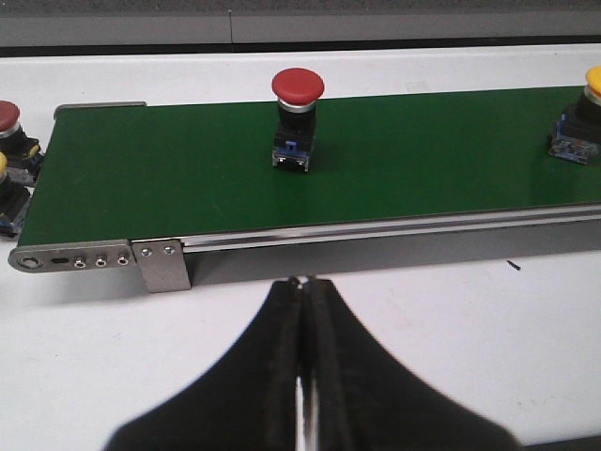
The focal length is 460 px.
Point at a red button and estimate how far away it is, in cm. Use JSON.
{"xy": [299, 86], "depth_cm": 32.8}
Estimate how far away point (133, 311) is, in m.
0.37
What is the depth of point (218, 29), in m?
0.59
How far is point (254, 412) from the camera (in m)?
0.06
